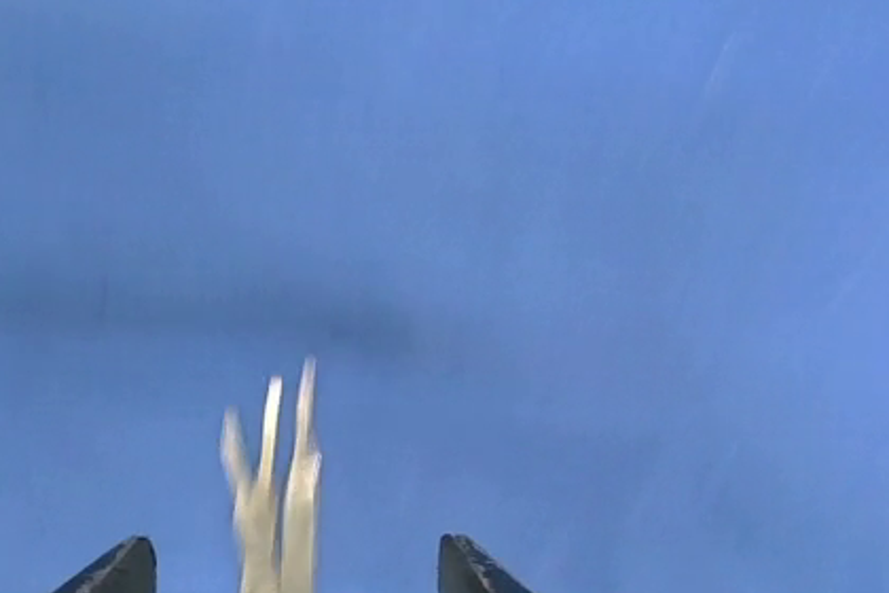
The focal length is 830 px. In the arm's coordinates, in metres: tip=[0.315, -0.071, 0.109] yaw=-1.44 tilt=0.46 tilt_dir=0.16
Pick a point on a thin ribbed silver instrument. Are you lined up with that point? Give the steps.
Thin ribbed silver instrument: at (276, 553)
Where the gripper would land: (315, 379)
Offset right in the picture ≈ -0.013 m
Offset up in the picture ≈ -0.057 m
Picture right, in the arm's axes = (cos(yaw), sin(yaw)) = (cos(-1.44), sin(-1.44)) = (0.130, -0.991)
Picture up, in the arm's axes = (-sin(yaw), cos(yaw)) = (0.991, 0.130)
Move = offset right * picture right + offset up * picture up = -0.013 * (0.130, -0.991) + (-0.057) * (0.991, 0.130) = (-0.058, 0.005) m
Goal = tip + move = (0.315, -0.071) + (-0.058, 0.005) = (0.257, -0.066) m
Distance to move = sqrt((-0.058)^2 + 0.005^2) = 0.058 m
Lined up (within 0.02 m)? 0.058 >= 0.02, so no
